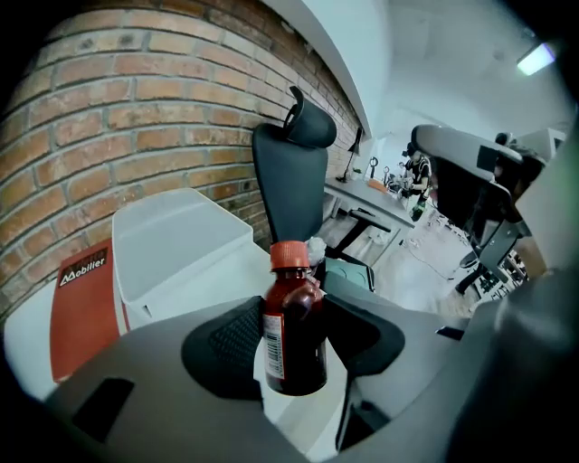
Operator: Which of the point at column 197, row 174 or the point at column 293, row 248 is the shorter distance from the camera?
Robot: The point at column 293, row 248 is closest.
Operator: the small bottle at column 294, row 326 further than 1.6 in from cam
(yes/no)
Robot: Yes
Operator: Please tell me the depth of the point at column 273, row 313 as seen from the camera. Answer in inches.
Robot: Maybe 3.1 in.
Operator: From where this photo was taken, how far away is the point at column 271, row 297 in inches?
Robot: Roughly 3.2 in.
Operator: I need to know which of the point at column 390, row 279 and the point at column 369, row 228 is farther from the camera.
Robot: The point at column 369, row 228 is the farther one.
